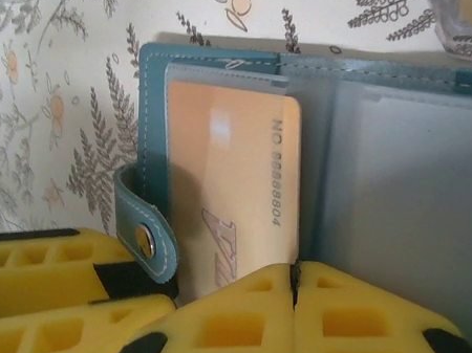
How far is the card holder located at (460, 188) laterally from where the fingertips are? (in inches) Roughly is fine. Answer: 1in right, more or less.
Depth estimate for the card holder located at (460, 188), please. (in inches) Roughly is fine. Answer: 3in.
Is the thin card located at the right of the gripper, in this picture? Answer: no
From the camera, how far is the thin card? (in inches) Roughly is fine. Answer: About 4in.
